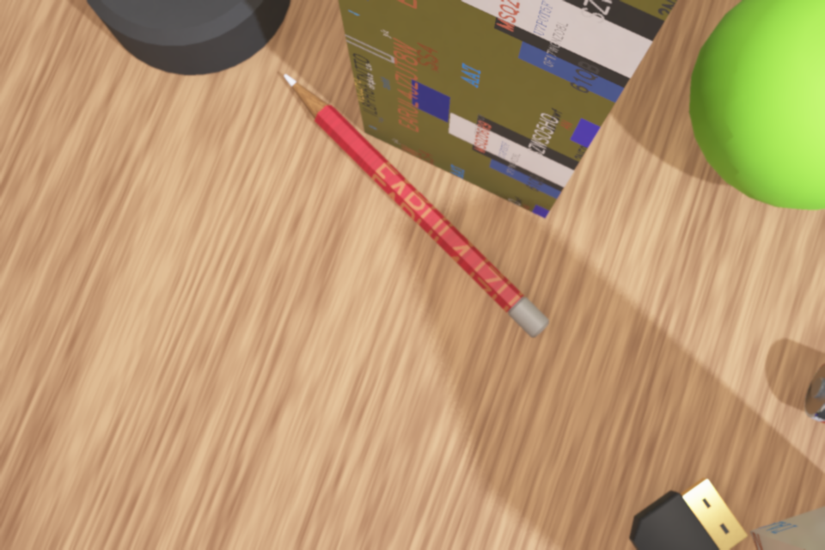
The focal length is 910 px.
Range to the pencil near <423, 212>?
It's about 32.3 cm away.

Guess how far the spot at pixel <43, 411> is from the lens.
Around 32.2 cm.

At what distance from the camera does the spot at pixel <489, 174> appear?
Maybe 31.0 cm.

